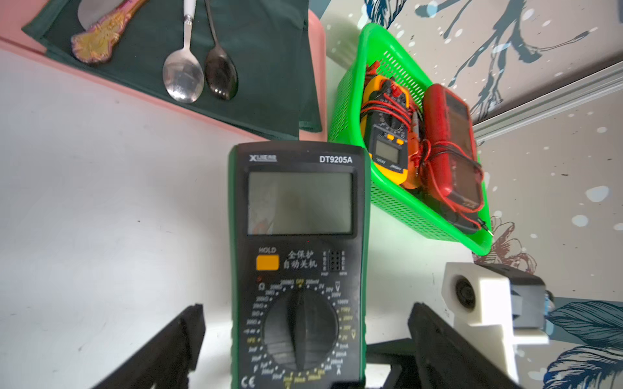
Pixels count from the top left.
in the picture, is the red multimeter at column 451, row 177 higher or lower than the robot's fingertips higher
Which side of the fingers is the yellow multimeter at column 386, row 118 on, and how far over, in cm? right by 10.5
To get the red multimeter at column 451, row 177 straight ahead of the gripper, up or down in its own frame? down
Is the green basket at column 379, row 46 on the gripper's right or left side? right
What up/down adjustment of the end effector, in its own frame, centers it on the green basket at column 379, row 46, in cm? up by 12.3
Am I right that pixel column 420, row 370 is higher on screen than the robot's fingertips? no
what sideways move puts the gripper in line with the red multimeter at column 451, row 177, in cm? right by 18.6
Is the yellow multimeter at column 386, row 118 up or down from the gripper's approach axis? up
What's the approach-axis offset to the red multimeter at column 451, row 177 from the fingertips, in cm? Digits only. 19.7
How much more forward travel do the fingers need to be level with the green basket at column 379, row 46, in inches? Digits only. 13.5
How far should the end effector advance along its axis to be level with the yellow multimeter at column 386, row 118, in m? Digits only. 0.240
